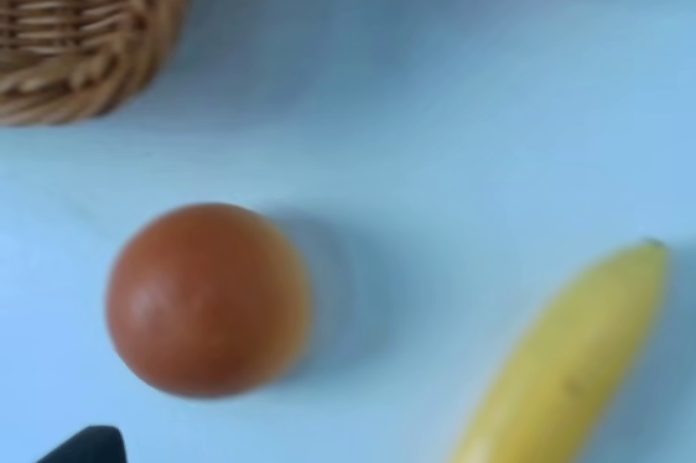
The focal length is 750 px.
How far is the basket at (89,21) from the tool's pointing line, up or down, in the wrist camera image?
Up: 4.4 cm
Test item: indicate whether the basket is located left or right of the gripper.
Left
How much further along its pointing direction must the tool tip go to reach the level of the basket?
19.7 cm
